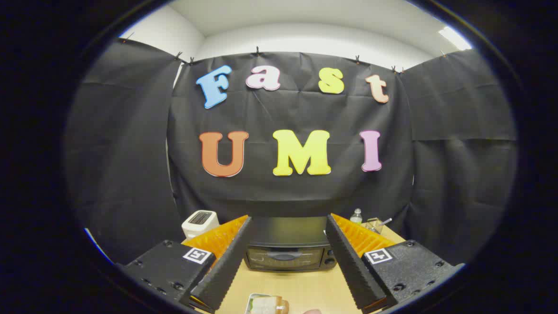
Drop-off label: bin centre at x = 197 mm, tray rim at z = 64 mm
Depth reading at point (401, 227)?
Point (401, 227) sits about 835 mm away.

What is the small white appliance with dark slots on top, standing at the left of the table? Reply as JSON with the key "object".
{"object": "toaster"}

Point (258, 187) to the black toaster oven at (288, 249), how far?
roughly 511 mm

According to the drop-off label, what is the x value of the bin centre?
197 mm

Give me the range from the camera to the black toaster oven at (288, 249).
The black toaster oven at (288, 249) sits about 386 mm away.

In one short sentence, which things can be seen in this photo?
Colourful letters on a black curtain, a white toaster, a dark toaster oven, a small bottle and two gripper fingers are in view.

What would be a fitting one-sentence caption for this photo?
A two-fingered gripper reaches over a table in front of a black curtain decorated with colourful letters.

